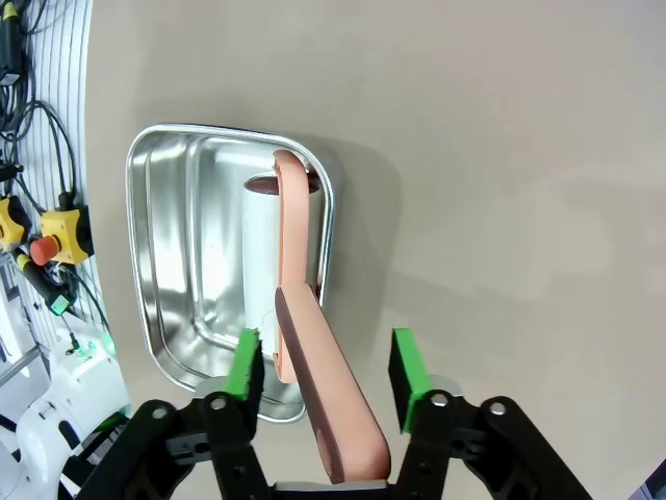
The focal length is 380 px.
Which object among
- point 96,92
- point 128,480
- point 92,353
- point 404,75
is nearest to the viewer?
point 128,480

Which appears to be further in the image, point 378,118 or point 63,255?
point 63,255

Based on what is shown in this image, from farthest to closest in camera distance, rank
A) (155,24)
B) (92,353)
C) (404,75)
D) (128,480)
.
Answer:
(92,353) → (155,24) → (404,75) → (128,480)

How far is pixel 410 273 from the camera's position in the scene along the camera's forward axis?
0.230m

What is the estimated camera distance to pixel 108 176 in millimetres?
271

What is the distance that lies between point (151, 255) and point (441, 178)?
0.618 ft

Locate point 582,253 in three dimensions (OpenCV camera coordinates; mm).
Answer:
(149, -2, 192)

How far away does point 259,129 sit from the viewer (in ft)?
0.729

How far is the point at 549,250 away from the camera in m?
0.198

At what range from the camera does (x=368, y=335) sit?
0.838ft

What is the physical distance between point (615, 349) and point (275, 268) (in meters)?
0.234

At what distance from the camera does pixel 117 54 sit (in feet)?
0.747

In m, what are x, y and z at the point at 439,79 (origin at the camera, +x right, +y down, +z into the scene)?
(0.057, -0.095, 0.183)

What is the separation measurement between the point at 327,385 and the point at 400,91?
156 millimetres

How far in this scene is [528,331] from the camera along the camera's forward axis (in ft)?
0.724

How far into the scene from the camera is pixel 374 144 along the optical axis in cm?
20.7

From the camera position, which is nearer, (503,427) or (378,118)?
(503,427)

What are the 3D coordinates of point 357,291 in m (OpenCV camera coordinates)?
(0.015, 0.022, 0.245)

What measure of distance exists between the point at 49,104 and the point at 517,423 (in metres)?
0.684

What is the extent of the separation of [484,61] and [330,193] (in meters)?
0.112

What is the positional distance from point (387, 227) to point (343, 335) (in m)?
0.086

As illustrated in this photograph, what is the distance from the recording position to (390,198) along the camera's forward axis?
0.216 meters
